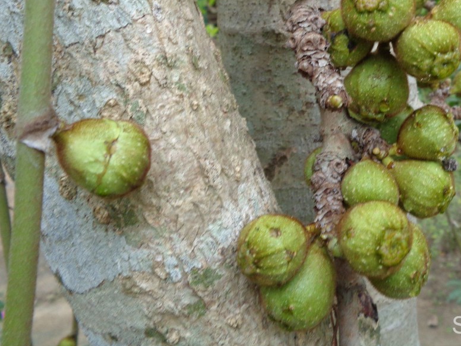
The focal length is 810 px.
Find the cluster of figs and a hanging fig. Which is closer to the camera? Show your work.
Cluster of figs: at (372, 91), depth ~ 30.2 cm
Hanging fig: at (104, 156), depth ~ 24.2 cm
Depths: 24.2 < 30.2
Closer: hanging fig
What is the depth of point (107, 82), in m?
0.264
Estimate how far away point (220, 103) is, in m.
0.291
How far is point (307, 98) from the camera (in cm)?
38.9
